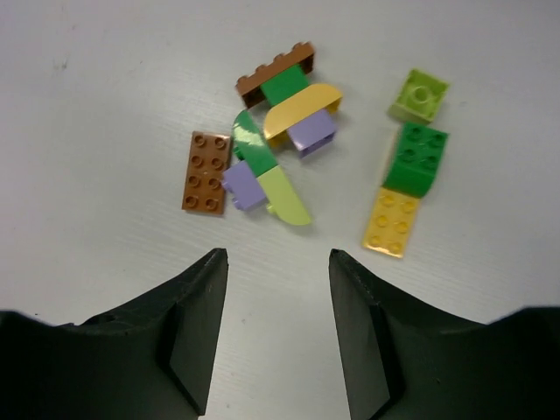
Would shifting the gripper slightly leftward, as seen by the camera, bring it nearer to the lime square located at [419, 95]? no
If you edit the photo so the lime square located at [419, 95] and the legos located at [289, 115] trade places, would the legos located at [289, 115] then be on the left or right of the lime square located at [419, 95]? right
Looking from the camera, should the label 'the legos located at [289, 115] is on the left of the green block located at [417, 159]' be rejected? no
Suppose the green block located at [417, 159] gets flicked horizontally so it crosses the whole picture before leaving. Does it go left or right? left
